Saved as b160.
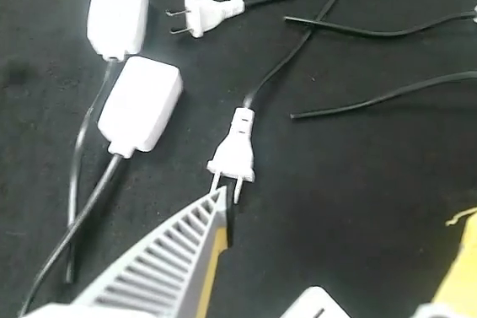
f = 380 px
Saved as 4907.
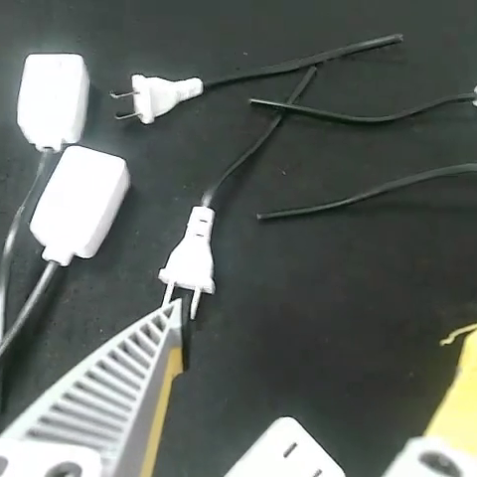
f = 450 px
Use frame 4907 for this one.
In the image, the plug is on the left.
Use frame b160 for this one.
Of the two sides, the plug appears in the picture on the left.
